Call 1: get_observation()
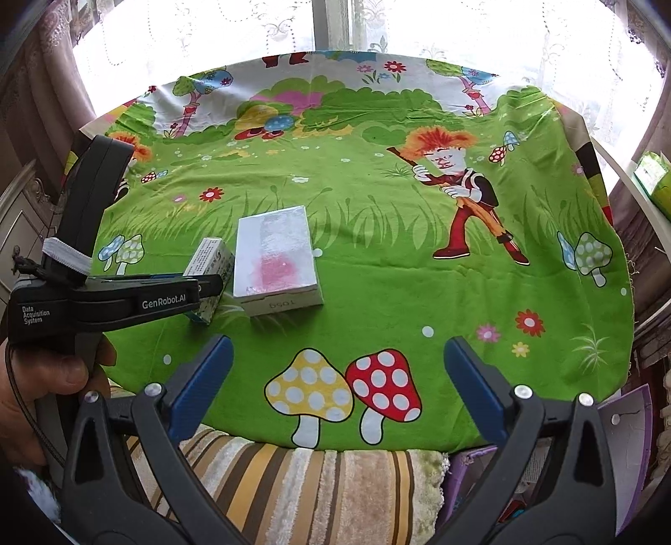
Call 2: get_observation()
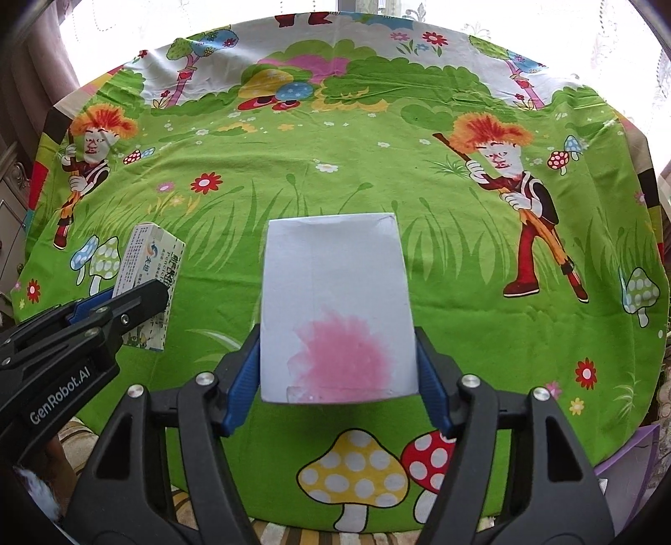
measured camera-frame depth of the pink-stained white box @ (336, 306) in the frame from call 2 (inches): 4.3
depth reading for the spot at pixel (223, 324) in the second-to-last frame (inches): 8.0
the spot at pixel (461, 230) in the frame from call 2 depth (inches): 7.9
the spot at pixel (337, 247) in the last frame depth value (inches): 4.7
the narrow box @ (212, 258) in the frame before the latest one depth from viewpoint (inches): 8.1
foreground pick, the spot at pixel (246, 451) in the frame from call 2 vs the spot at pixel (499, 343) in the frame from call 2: spot at pixel (246, 451) in the frame from call 2
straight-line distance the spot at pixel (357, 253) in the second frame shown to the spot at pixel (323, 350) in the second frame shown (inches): 1.8
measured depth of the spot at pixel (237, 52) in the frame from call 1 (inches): 16.8
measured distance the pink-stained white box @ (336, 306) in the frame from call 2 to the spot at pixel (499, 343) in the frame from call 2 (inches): 5.0
